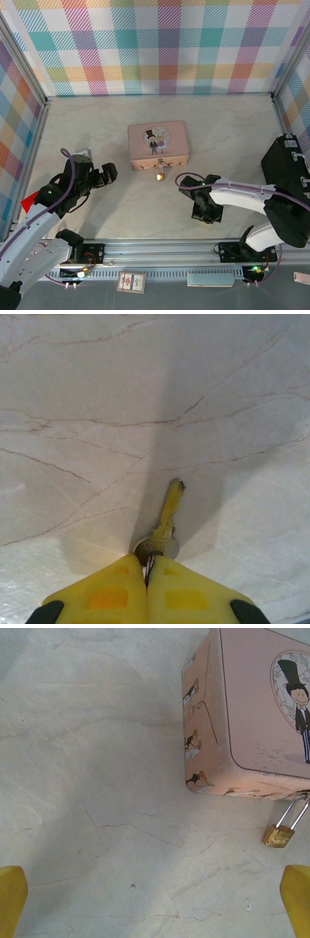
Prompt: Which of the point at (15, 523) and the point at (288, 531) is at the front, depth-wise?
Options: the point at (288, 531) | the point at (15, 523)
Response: the point at (15, 523)

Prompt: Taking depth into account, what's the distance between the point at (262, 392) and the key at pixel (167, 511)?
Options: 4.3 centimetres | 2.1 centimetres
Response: 4.3 centimetres

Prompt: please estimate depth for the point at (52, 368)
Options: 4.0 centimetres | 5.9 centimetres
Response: 5.9 centimetres

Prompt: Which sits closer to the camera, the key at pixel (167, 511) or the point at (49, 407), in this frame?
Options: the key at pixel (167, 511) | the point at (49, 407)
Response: the point at (49, 407)

